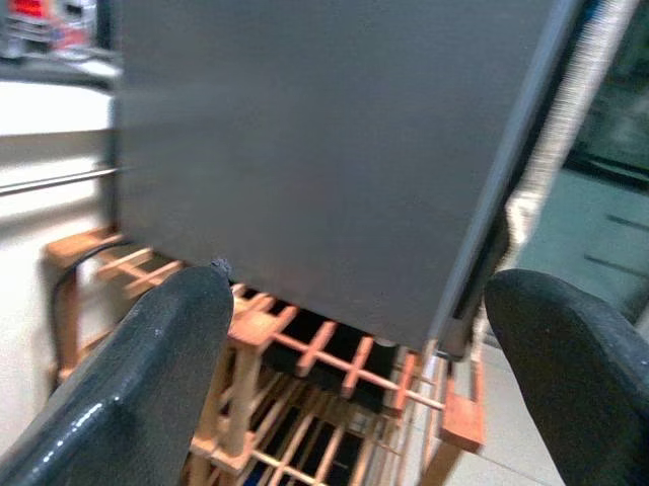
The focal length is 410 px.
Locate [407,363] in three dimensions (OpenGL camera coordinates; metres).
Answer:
(0.077, -0.116, -0.415)

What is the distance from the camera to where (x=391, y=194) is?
37.8 centimetres

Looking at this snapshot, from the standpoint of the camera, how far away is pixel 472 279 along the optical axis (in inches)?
15.25

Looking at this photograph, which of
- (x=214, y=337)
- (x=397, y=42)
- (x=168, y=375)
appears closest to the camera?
(x=168, y=375)

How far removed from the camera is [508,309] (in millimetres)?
94

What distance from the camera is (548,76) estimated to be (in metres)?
0.308

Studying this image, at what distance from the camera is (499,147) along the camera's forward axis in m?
0.334

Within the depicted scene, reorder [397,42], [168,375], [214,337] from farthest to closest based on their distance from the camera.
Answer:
[397,42] > [214,337] > [168,375]

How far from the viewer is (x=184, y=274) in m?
0.088

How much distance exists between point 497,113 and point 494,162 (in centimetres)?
3.9

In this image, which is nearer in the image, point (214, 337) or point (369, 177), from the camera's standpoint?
point (214, 337)

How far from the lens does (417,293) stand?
410 millimetres

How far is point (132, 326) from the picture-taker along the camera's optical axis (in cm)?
6.7

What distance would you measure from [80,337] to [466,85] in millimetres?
533

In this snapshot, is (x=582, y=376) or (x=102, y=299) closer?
(x=582, y=376)

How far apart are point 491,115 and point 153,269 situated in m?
0.401

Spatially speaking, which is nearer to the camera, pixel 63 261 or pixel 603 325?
pixel 603 325

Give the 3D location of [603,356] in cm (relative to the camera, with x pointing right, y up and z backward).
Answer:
(4.3, -1.7, -6.5)

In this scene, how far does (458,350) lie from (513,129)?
22.2 centimetres

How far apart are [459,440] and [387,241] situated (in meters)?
0.190

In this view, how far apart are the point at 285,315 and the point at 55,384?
34.9cm

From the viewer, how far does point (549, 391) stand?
0.077 meters

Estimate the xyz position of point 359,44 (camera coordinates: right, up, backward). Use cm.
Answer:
(2.4, 16.9, -33.9)
